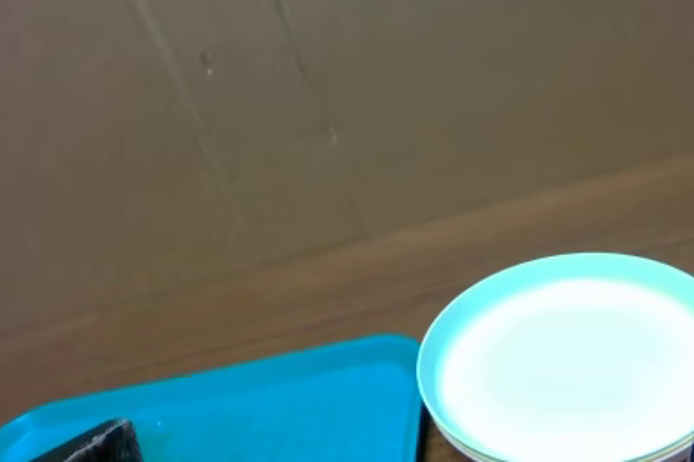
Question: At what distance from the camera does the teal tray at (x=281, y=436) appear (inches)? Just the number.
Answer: 15.4

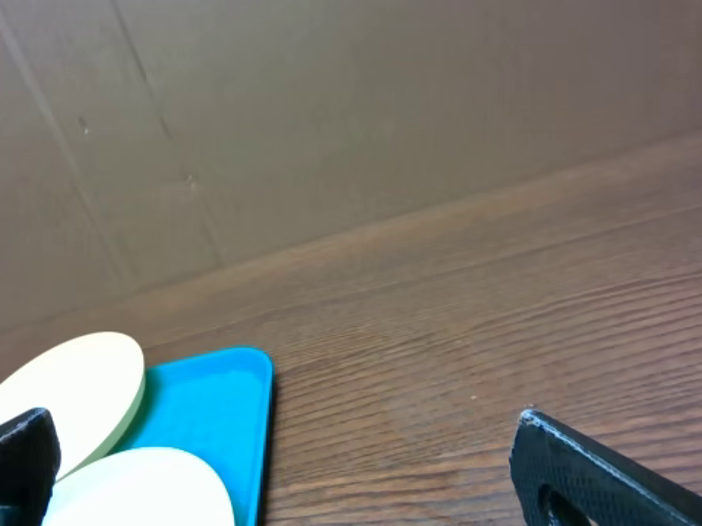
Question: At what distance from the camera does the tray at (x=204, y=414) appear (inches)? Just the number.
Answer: 15.4

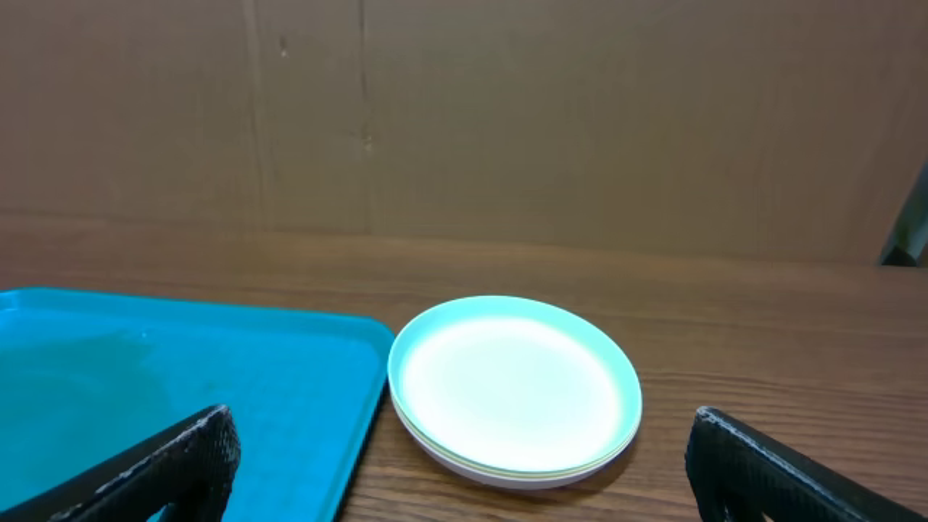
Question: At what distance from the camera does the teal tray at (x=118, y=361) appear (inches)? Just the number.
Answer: 15.1

